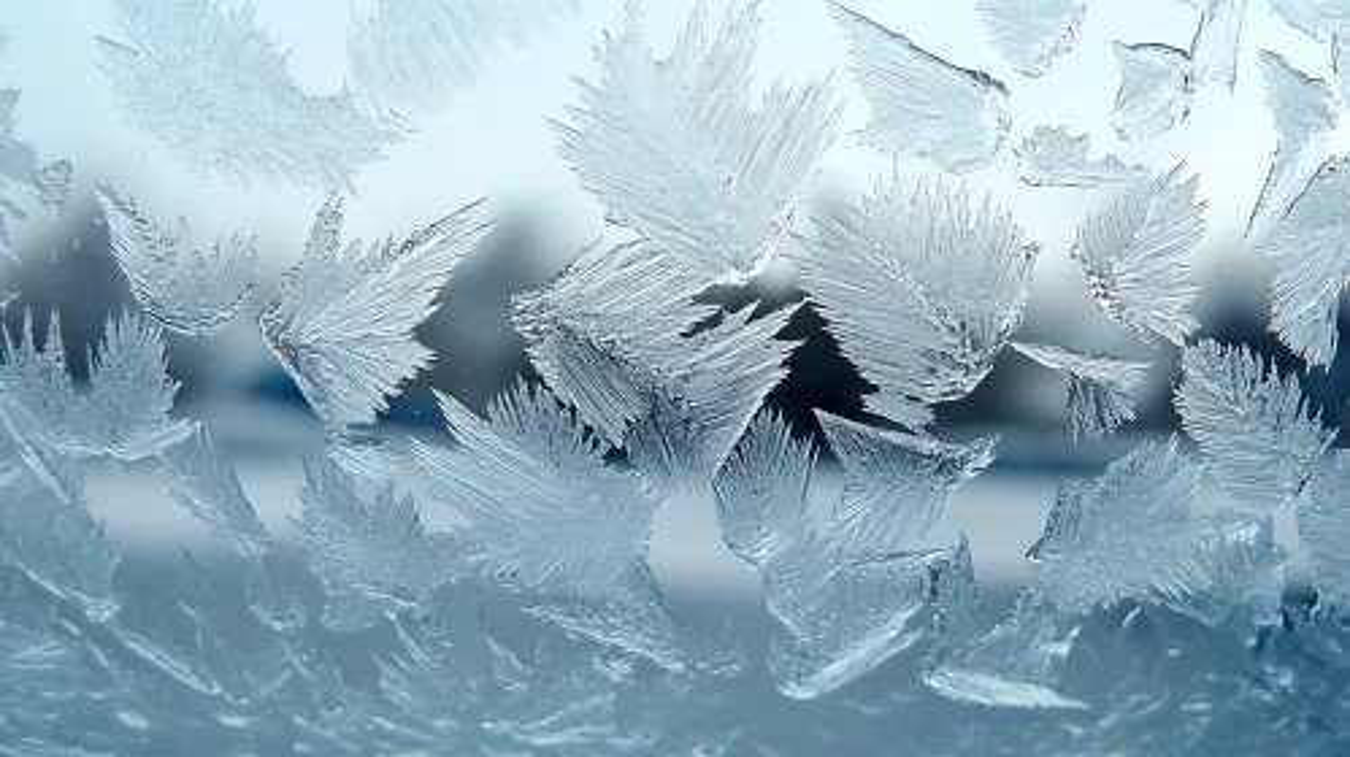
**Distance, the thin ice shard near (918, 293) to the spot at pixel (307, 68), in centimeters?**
5.7 cm

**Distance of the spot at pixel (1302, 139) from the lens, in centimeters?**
18.8 cm

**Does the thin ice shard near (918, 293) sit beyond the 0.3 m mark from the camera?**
no

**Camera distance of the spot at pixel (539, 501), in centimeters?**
18.8 cm

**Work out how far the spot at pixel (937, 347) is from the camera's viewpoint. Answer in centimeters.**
18.5 cm

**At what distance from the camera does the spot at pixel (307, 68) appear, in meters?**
0.189 m

